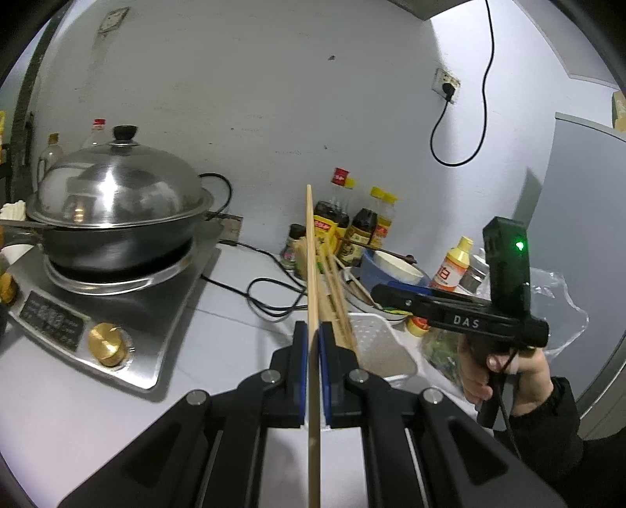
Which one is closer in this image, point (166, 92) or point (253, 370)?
point (253, 370)

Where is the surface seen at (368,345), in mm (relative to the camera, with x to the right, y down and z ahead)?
(81, 109, 312)

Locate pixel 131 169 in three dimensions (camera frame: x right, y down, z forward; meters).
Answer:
(-0.215, -0.117, 0.214)

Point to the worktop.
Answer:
[98, 391]

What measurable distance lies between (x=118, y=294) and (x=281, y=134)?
47.6cm

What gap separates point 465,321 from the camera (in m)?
0.149

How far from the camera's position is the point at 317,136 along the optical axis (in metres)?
0.519

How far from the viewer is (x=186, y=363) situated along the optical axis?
0.269 m

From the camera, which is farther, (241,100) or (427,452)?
(241,100)

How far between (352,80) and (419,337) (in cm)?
63.3

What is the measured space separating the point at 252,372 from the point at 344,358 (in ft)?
0.808

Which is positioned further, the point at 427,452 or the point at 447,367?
the point at 447,367

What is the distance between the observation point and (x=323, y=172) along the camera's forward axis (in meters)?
0.566

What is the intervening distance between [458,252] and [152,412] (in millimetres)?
552

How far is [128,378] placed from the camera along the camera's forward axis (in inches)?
6.30

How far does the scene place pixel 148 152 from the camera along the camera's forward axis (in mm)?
260

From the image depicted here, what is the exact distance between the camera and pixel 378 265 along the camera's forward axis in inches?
18.83

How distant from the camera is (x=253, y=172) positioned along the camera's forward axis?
540 mm
